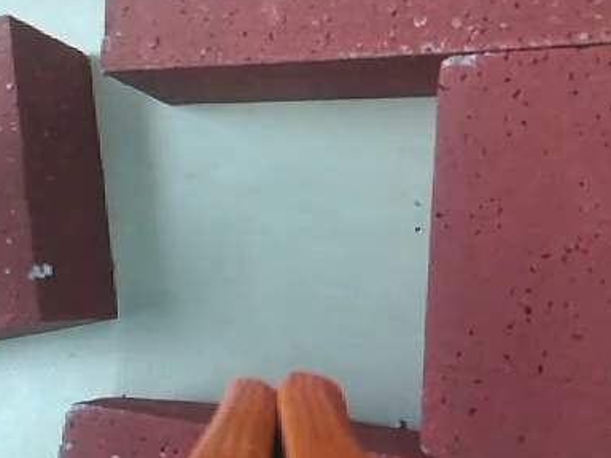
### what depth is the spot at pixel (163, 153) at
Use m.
I'd say 0.327m.

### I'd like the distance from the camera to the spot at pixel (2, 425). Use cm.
34.2cm or so.

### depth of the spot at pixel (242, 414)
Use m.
0.101m.

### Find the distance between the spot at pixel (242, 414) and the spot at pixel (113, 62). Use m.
Around 0.214m.

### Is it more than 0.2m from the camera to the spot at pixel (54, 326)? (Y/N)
Y.

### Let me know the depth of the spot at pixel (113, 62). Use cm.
It's about 28.7cm away.

